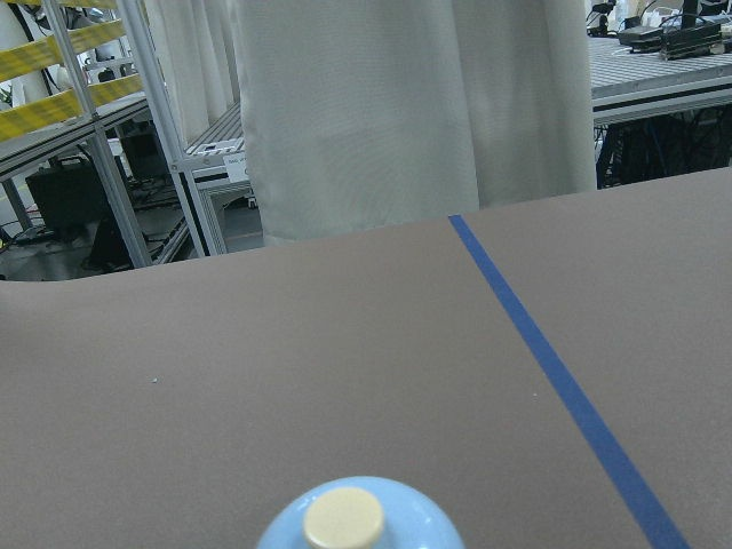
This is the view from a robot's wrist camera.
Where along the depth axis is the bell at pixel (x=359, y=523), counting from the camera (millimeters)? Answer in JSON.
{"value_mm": 136}
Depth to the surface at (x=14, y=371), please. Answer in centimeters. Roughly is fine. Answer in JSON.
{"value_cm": 33}
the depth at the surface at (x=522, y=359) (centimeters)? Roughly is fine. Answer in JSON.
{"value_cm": 25}
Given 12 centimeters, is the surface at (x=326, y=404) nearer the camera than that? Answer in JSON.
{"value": false}
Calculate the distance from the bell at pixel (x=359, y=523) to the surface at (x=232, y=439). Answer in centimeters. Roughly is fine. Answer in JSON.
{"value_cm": 12}
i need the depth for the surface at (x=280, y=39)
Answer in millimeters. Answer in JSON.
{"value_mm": 876}
